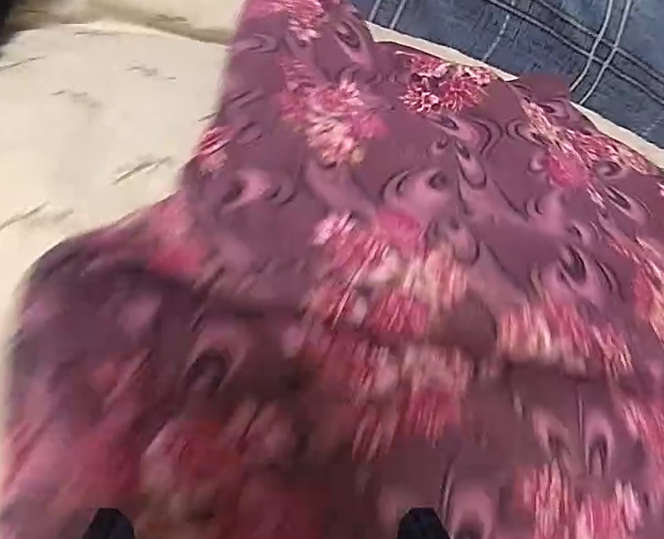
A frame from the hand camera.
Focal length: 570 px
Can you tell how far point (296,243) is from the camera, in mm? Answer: Approximately 224 millimeters.
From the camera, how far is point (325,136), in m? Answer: It's 0.252 meters away.
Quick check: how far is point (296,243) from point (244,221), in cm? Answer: Approximately 2.2 centimeters.
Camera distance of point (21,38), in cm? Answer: 27.8 centimeters.
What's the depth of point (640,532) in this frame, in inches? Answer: I'd estimate 8.2 inches.
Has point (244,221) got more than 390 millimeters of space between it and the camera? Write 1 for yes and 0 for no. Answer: 0
